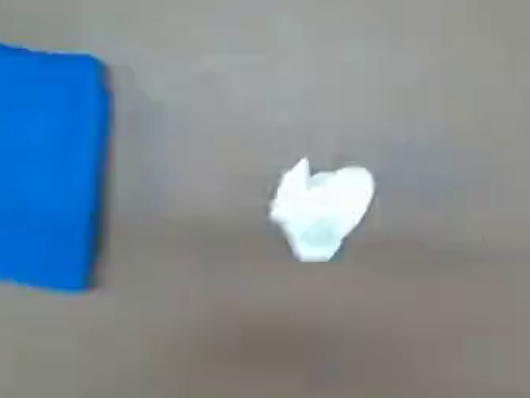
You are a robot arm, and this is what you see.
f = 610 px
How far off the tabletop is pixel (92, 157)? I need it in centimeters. 1.6 cm
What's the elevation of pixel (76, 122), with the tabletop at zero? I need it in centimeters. 1.7 cm
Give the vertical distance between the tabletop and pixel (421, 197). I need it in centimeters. 0.0 cm
